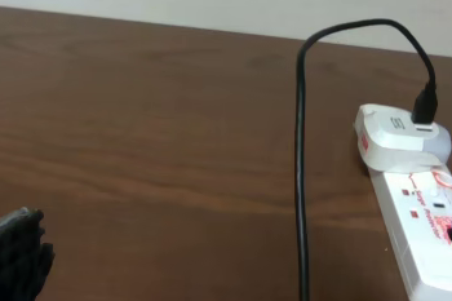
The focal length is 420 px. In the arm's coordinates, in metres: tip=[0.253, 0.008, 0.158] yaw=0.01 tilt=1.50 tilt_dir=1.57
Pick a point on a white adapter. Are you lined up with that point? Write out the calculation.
White adapter: pixel (403, 147)
Where the gripper would land, going straight down: below the image
Gap right in the image ≈ 0.138 m
Gap up in the image ≈ 0.205 m
Image right, in the arm's axes = (cos(yaw), sin(yaw)) = (cos(0.01), sin(0.01)) = (1.000, 0.010)
Image up, in the arm's axes = (-sin(yaw), cos(yaw)) = (-0.010, 1.000)
Move = gap right × image right + gap up × image up = 0.138 × (1.000, 0.010) + 0.205 × (-0.010, 1.000) = (0.136, 0.206) m
Goal = tip + move = (0.253, 0.008) + (0.136, 0.206) = (0.389, 0.214) m
Distance to move = √(0.136² + 0.206²) = 0.247 m
Lined up (within 0.02 m)? 0.247 ≥ 0.02, so no
